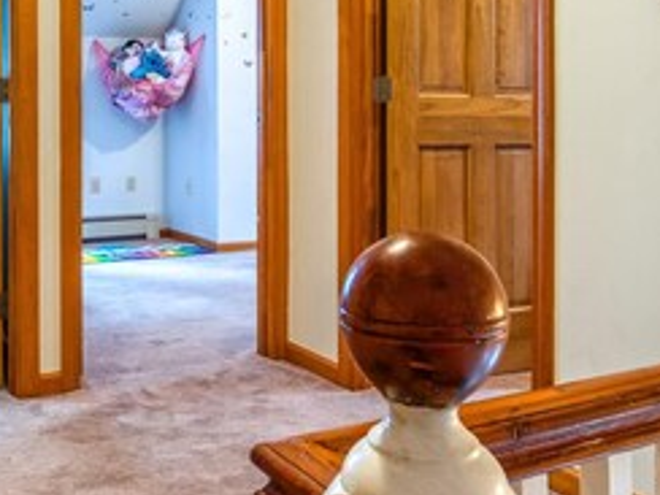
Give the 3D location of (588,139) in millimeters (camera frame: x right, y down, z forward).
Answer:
(604, -267, 2172)

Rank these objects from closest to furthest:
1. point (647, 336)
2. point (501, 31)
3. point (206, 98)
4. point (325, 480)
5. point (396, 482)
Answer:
point (396, 482), point (325, 480), point (647, 336), point (501, 31), point (206, 98)

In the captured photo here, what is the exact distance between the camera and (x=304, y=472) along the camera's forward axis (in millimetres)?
621

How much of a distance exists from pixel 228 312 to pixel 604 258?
2379 mm

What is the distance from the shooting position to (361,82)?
2.99 metres

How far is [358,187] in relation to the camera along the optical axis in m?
3.03

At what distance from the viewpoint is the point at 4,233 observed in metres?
2.82

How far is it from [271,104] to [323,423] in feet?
4.00

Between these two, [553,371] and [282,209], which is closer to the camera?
[553,371]

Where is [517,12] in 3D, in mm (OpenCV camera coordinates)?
(693, -888, 3309)

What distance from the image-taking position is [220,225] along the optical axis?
6.30 metres

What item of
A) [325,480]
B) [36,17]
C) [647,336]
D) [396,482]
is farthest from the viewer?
[36,17]

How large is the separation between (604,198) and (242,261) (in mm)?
3901

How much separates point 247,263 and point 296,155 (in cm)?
251

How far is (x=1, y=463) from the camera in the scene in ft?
7.52

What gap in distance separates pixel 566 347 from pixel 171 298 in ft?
8.73

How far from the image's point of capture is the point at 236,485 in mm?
2251

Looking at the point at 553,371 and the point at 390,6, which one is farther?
the point at 390,6

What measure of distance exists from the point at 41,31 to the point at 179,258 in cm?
335

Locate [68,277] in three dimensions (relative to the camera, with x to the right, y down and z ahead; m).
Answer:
(-0.88, 0.10, 2.89)

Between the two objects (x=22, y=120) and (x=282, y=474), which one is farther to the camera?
(x=22, y=120)

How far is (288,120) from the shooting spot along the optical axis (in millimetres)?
3323

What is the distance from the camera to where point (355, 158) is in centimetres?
302
